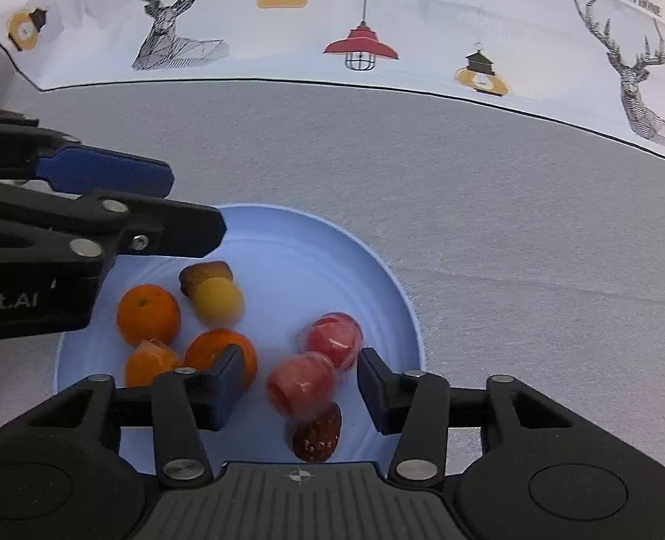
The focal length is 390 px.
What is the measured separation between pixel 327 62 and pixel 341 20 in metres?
0.067

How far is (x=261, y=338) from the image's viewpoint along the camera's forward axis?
220 mm

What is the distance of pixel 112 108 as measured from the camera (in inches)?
13.76

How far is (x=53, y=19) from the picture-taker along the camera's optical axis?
371mm

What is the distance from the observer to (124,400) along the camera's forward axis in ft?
0.270

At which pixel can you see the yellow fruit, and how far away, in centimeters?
(217,301), 21.1 centimeters

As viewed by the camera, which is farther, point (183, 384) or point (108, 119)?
point (108, 119)

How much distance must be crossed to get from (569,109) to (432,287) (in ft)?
1.036

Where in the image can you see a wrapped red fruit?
[301, 384]

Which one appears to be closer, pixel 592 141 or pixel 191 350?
pixel 191 350

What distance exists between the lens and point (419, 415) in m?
0.081

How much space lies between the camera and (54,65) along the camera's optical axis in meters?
0.389

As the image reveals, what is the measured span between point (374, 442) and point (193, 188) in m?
0.222

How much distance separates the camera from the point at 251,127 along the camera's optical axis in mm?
328

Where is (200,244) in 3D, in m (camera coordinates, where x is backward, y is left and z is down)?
(-0.136, 0.047, -0.009)

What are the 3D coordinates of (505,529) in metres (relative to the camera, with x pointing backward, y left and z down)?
(-0.042, -0.024, 0.035)

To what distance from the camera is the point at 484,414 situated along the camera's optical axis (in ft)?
0.273

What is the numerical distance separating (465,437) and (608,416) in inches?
4.21

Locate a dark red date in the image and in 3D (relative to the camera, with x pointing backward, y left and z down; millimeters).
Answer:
(317,435), at (-175, 6, 78)

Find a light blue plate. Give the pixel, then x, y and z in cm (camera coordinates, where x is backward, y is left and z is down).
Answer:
[384,278], at (-22.0, -2.9, 0.5)

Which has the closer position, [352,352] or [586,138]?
[352,352]
